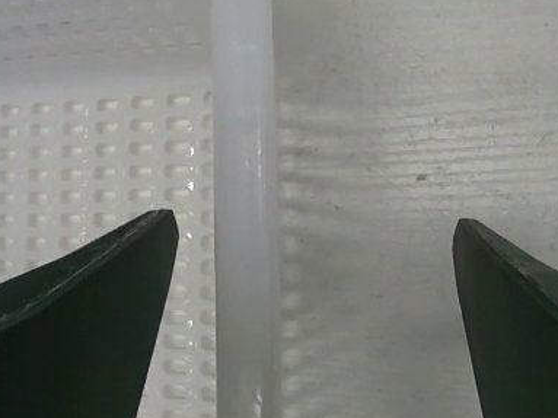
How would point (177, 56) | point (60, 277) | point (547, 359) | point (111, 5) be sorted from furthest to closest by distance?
point (177, 56) > point (111, 5) > point (60, 277) > point (547, 359)

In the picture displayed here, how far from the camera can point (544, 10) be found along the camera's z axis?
0.637 ft

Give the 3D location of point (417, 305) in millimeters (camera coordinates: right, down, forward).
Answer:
(50, 35, 208)

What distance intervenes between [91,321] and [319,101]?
0.137 meters

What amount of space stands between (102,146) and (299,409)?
132 millimetres

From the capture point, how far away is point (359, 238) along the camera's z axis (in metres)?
0.214

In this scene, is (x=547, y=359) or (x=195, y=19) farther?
(x=195, y=19)

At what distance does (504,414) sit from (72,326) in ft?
0.251

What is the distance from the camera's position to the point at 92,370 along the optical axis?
0.107 meters

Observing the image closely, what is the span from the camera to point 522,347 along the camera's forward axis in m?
0.092

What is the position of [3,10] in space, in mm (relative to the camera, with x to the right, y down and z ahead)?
(-98, -71, 207)

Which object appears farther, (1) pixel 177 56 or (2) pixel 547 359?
(1) pixel 177 56

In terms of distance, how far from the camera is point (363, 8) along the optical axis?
21.4cm

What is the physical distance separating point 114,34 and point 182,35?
2.6cm

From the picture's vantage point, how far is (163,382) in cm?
23.3

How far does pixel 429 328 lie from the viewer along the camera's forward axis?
0.677 feet

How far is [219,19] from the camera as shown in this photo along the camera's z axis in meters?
0.124
